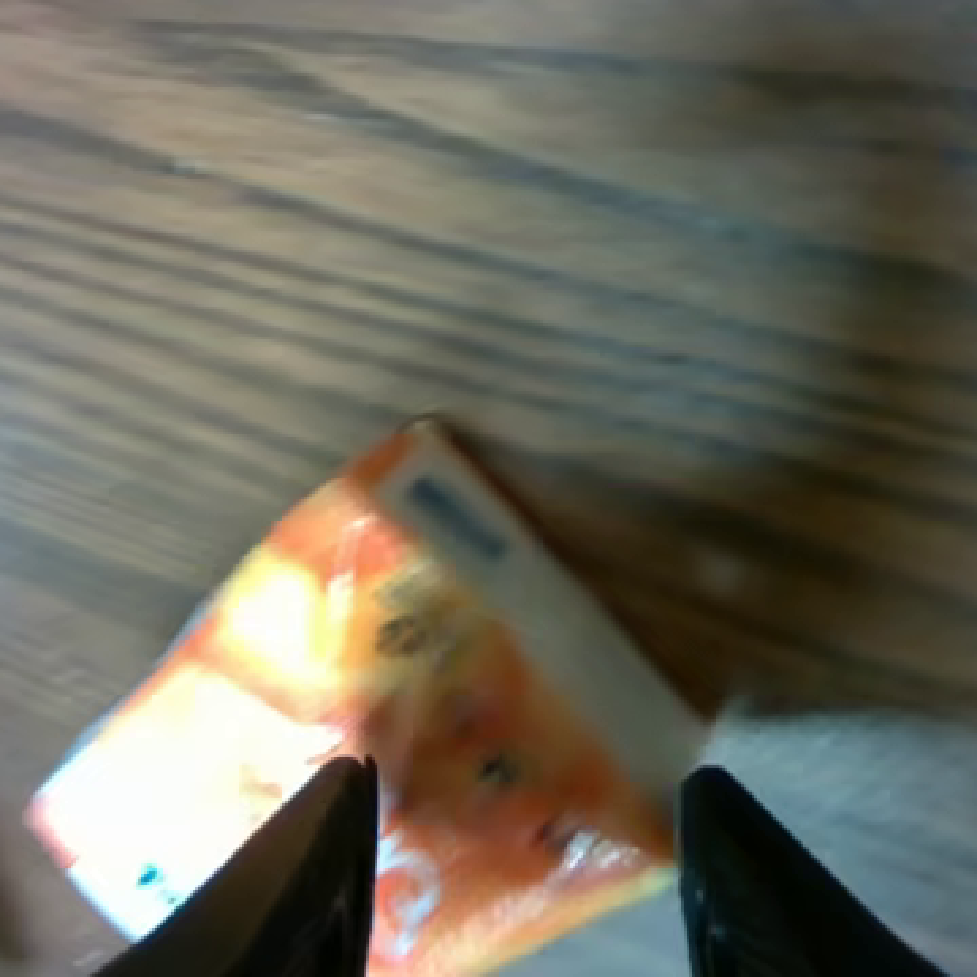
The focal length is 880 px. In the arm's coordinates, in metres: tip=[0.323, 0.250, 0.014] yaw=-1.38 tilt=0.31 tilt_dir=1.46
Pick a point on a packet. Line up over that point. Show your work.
Packet: pixel (400, 641)
Where the gripper would land: (533, 808)
Offset right in the image ~ -0.015 m
Offset up in the image ~ 0.018 m
Image right, in the arm's axes = (cos(yaw), sin(yaw)) = (cos(-1.38), sin(-1.38)) = (0.190, -0.982)
Image up, in the arm's axes = (-sin(yaw), cos(yaw)) = (0.982, 0.190)
Move = offset right * image right + offset up * image up = -0.015 * (0.190, -0.982) + 0.018 * (0.982, 0.190) = (0.015, 0.018) m
New position = tip + move = (0.323, 0.250) + (0.015, 0.018) = (0.338, 0.268) m
Distance to move = sqrt(0.015**2 + 0.018**2) = 0.023 m
Lined up before moving (within 0.02 m)? 0.023 >= 0.02, so no
